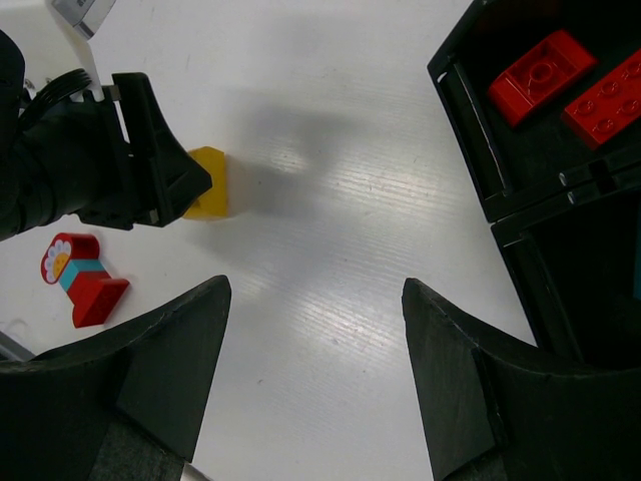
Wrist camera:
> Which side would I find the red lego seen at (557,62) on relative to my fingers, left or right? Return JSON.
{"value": "right"}
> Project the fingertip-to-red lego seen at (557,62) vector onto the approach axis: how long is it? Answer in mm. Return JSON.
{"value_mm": 167}
